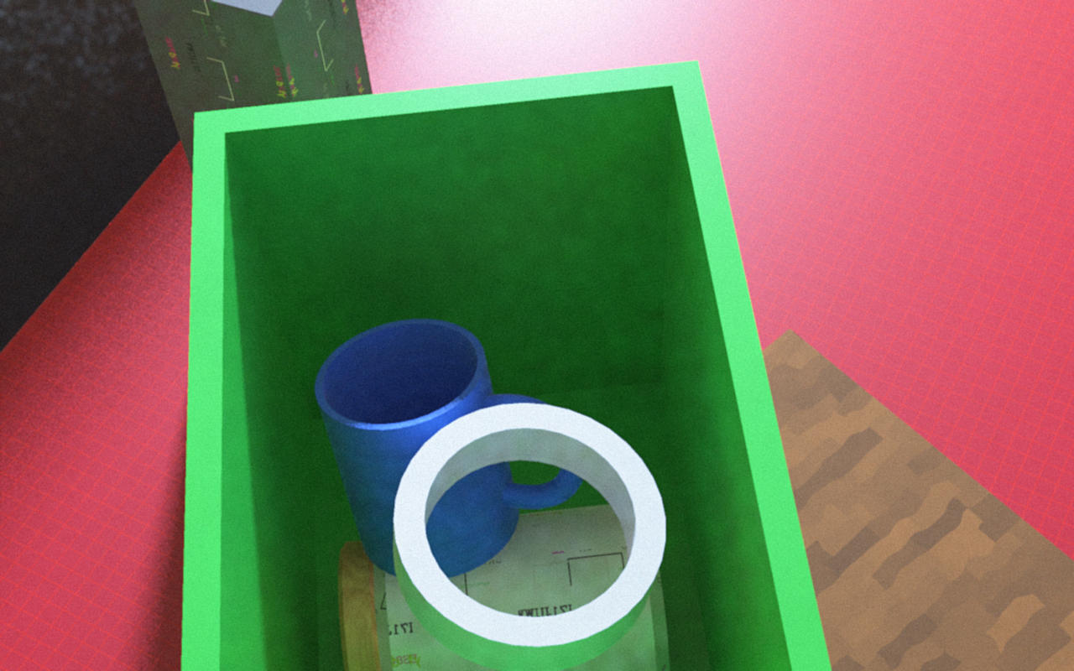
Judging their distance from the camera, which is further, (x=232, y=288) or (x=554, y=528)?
(x=554, y=528)

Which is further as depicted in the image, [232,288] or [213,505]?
[232,288]

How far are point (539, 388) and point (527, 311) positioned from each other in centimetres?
6.8

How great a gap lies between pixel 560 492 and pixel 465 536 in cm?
4.2

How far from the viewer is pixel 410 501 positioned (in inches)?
22.52

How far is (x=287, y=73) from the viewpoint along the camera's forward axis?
28.33 inches

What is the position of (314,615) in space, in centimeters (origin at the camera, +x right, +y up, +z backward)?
(-10.2, -12.8, -73.3)

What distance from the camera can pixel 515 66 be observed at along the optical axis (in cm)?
93.9

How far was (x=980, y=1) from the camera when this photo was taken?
3.127 feet

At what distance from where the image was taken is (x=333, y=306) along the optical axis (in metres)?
0.728

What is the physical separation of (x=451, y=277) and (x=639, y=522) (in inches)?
7.35

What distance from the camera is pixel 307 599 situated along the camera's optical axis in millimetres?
717

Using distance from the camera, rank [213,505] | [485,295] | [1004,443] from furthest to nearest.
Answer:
[1004,443] > [485,295] > [213,505]

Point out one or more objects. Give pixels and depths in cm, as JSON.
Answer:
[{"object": "mug", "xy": [380, 455], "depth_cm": 61.0}]

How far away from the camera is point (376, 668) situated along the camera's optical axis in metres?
0.651

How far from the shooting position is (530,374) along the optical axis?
2.596ft

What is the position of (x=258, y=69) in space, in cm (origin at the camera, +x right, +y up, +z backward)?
(-12.5, 12.0, -72.3)

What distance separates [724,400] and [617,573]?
0.111 metres
